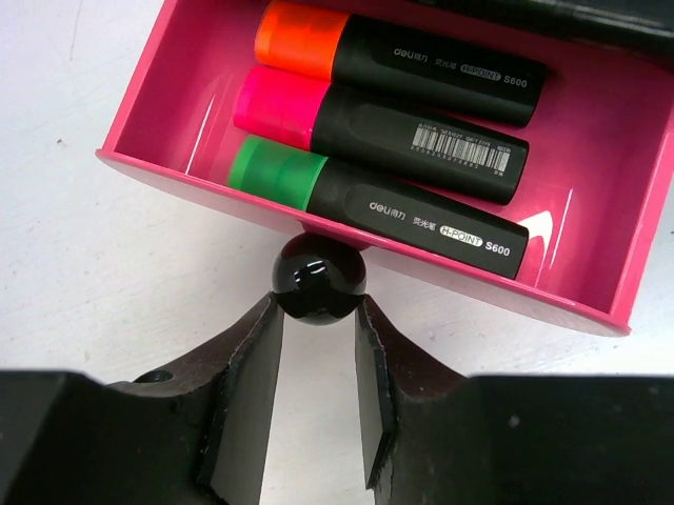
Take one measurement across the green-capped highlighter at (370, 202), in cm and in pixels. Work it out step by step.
Physical span ≈ 9.7 cm
Edges: (236, 158), (523, 252)
Apparent span = √((523 − 236)² + (252 − 158)²) = 302 px
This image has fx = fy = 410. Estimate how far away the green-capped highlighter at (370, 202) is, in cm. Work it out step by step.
Distance from the camera = focal length × physical span / apparent span = 410 × 9.7 / 302 = 13.2 cm
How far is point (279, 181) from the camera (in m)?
0.135
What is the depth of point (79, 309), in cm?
31.9
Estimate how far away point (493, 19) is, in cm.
11.2
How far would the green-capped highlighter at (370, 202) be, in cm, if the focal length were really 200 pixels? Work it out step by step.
Distance from the camera = focal length × physical span / apparent span = 200 × 9.7 / 302 = 6.4 cm
